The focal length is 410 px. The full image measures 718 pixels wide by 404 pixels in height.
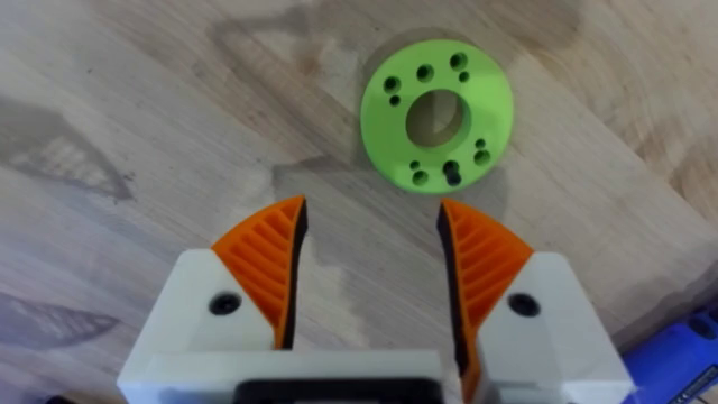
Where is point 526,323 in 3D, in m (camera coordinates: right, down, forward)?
(0.056, 0.044, 0.140)

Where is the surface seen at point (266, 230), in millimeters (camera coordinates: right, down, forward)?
(-43, 15, 180)

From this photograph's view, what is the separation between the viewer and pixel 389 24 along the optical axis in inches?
9.33

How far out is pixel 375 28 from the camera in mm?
237

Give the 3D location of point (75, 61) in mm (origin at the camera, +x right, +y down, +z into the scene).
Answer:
(-167, -79, 238)

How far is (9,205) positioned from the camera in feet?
0.88

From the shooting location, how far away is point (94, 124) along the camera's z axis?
252 millimetres

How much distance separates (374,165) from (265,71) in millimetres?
88

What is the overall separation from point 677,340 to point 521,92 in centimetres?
21.8

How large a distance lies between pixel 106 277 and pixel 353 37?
0.783 feet

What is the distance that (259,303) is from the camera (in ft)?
0.50

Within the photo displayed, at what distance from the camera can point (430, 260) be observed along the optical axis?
29.5 cm

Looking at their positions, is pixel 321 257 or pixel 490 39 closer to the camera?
pixel 490 39

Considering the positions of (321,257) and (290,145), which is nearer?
(290,145)

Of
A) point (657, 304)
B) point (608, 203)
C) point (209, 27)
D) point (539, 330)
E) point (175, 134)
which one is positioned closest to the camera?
point (539, 330)

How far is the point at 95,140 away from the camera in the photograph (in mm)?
255

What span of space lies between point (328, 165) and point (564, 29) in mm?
164

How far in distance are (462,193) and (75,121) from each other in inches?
9.78

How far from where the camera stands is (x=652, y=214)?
0.29 meters

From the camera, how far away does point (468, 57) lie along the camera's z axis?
0.744 ft

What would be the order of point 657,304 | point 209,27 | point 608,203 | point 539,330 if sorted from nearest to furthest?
point 539,330 → point 209,27 → point 608,203 → point 657,304

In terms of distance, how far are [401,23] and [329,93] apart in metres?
0.06

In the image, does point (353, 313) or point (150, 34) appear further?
point (353, 313)
